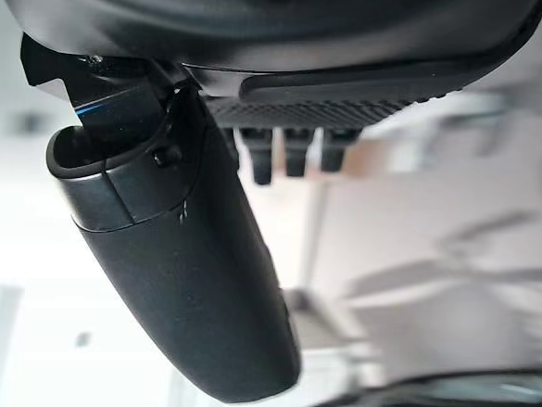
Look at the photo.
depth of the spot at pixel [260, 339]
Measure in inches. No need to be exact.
About 3 in
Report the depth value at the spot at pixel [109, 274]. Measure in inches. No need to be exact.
About 3 in
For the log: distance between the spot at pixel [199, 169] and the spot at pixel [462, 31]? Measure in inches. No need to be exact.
About 2 in
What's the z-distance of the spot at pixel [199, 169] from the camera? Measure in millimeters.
About 62 mm
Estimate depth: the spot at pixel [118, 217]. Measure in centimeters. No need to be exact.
About 6 cm
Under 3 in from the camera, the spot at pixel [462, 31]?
Yes
